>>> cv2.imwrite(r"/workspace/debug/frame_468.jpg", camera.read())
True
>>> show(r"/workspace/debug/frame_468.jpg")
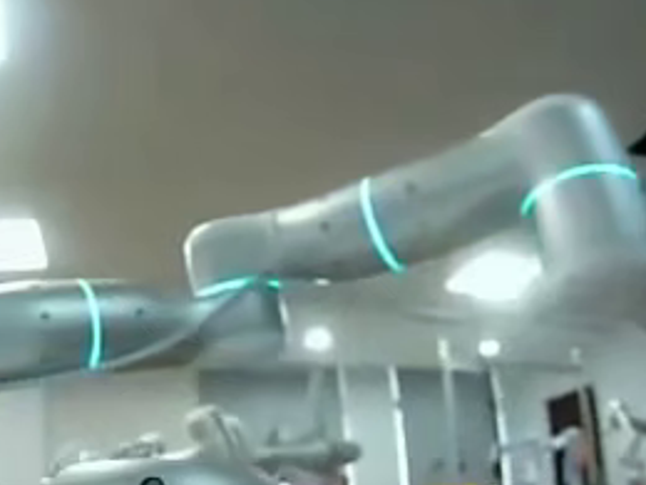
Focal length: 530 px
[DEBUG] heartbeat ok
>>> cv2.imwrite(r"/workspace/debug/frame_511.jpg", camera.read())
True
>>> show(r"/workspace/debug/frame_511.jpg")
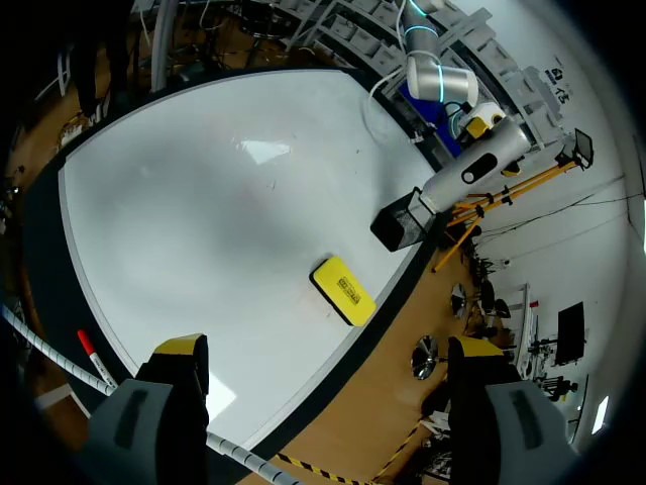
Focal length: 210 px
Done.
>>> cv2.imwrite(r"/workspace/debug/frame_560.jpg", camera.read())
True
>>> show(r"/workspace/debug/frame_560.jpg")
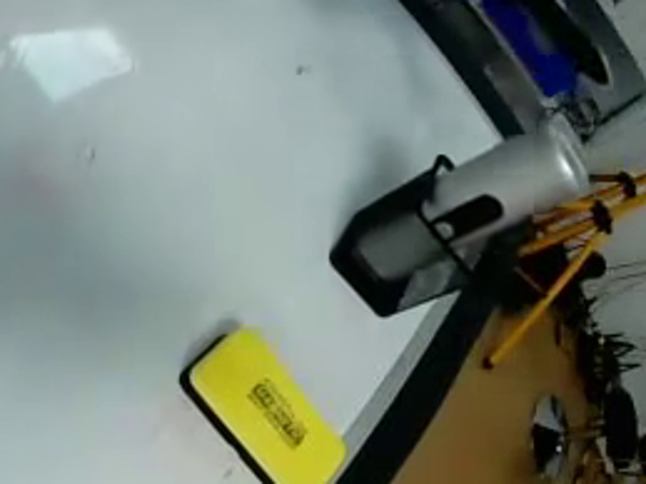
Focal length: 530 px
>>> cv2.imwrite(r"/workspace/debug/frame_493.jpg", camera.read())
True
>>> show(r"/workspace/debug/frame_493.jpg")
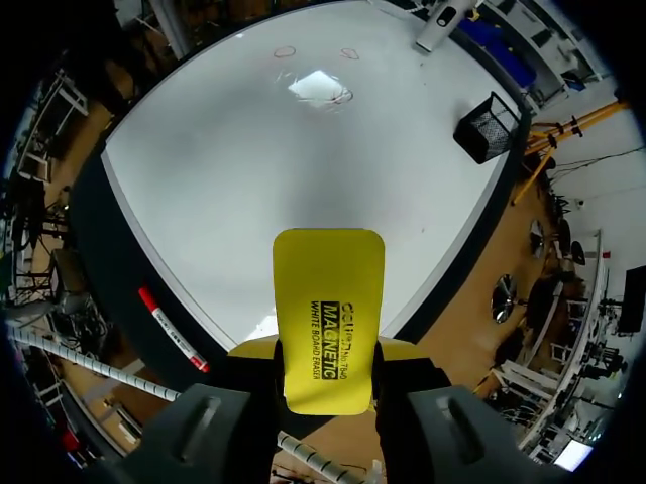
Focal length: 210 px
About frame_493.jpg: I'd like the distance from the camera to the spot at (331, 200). The depth is 0.8 ft.
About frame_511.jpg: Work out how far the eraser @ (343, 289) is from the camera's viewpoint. 1.0 ft.
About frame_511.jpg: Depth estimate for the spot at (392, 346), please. Estimated at 4.3 ft.
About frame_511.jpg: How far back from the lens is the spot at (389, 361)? Looks like 4.2 ft.
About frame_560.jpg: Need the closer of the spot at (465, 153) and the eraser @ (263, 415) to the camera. The eraser @ (263, 415) is closest.
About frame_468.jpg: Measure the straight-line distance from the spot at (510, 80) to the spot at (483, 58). ~0.7 ft
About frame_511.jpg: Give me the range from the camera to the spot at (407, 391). About 4.2 ft from the camera.
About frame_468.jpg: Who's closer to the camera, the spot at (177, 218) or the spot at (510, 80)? The spot at (510, 80) sits closer.
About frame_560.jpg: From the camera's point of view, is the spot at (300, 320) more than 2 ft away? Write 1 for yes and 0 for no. 0
